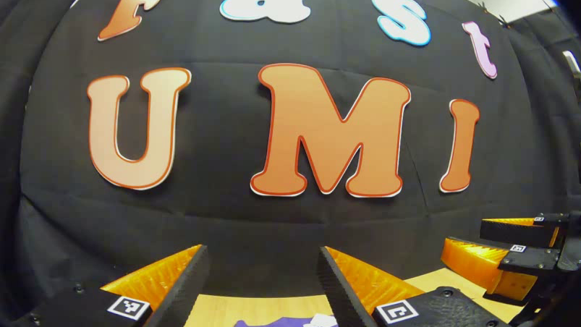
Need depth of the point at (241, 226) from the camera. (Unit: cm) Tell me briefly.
The depth of the point at (241, 226) is 41.9 cm.

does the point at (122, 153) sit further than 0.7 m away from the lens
No.

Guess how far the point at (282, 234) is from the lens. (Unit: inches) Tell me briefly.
The point at (282, 234) has a depth from the camera of 17.0 in.

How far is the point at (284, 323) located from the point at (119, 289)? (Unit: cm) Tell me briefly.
The straight-line distance between the point at (284, 323) and the point at (119, 289) is 50.7 cm.

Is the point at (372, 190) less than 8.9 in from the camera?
No.

